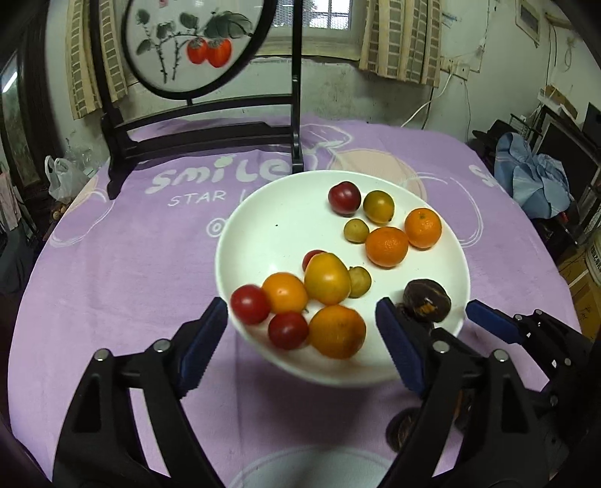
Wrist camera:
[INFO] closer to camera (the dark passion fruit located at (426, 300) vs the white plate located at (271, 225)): The dark passion fruit
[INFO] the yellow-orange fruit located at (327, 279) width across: 36mm
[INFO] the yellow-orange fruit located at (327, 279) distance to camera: 170mm
